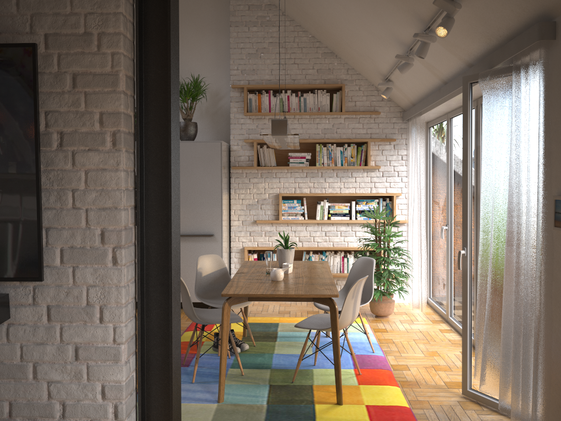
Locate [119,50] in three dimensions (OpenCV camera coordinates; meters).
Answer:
(-0.58, -0.58, 1.76)

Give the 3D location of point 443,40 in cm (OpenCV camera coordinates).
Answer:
(124, -130, 368)

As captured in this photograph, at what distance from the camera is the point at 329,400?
3404mm

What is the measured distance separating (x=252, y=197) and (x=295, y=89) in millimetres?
1507

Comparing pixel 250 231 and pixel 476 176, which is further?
pixel 250 231

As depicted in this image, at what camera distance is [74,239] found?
5.92 ft

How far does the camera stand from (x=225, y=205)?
5954 mm

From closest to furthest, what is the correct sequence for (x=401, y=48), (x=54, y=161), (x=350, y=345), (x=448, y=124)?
(x=54, y=161)
(x=350, y=345)
(x=401, y=48)
(x=448, y=124)

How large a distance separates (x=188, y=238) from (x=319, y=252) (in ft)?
5.57

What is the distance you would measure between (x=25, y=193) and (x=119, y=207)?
322 millimetres

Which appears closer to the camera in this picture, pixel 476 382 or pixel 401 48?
pixel 476 382

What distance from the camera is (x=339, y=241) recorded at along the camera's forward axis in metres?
6.20

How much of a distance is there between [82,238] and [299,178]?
4514mm

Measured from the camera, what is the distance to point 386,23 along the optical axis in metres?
4.15

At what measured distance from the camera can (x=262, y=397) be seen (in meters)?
3.45

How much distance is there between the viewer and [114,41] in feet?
5.76

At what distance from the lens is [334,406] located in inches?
130

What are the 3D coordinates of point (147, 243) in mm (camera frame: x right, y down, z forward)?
(-532, 129, 1956)

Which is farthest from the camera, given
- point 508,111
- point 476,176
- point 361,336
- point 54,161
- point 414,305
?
point 414,305

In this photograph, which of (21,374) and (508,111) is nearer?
(21,374)

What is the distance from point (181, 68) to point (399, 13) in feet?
11.5

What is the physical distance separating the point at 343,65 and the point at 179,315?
480cm

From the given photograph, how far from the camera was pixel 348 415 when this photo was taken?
10.5ft
